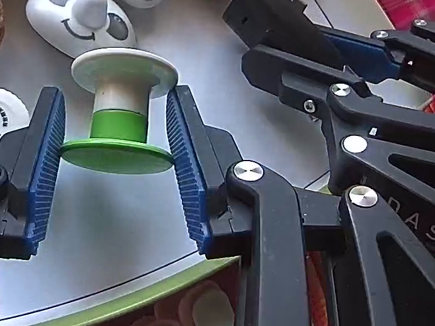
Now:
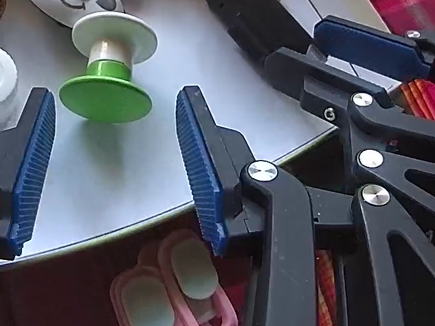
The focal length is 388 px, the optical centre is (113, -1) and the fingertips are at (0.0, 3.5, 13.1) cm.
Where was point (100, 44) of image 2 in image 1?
[109, 87]
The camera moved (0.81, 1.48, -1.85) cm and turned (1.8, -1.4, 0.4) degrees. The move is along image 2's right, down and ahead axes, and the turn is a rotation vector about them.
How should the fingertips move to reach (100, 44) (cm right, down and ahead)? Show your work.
Match in image 1: (109, 87)
Lens distortion: small
With the camera's turn undone = (109, 87) rotated by (-1.8, 1.4, -0.4) degrees = (119, 100)
Disparity in y = 100 − 44 = 56 px
Pixels from centre = 100 − (-1) = 101 px
Depth = (focal length × move down − pixels from centre × move ahead) ÷ disparity = (388 × 1.48 − 101 × (-1.85)) ÷ 56 = (574.24 − (-186.85)) ÷ 56 = 761.09 ÷ 56 = 13.6 cm
Right of the camera = (x − centre x) × depth ÷ focal length = (100 − 113) × 13.6 ÷ 388 = -0.5 cm
Down from the camera = (y − centre y) × depth ÷ focal length = (44 − (-1)) × 13.6 ÷ 388 = 1.6 cm
From the fingertips = (right, down, depth) − fingertips = (-0.5, 1.6, 13.6) − (0.0, 3.5, 13.1) = (-0.5, -1.9, 0.5) cm
Between the fingers? maybe
